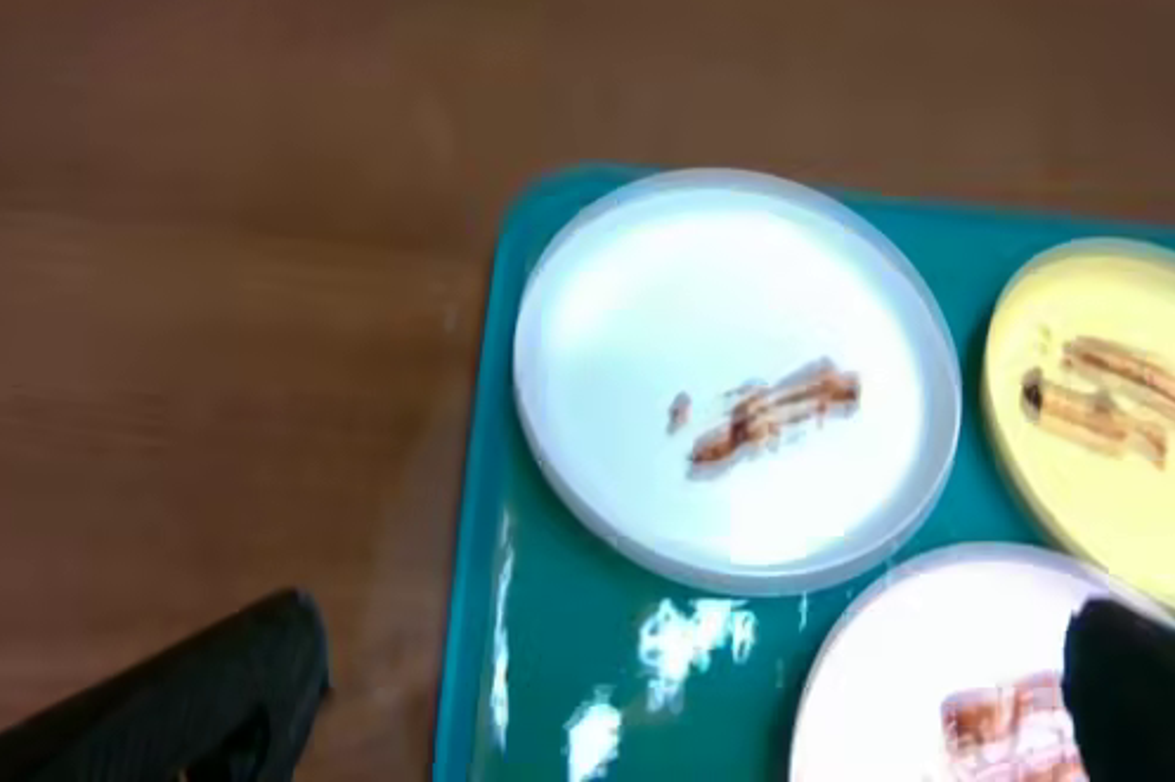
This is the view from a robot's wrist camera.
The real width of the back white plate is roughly 7 inches.
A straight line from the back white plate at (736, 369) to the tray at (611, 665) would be 5 inches long.
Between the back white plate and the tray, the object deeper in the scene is the back white plate.
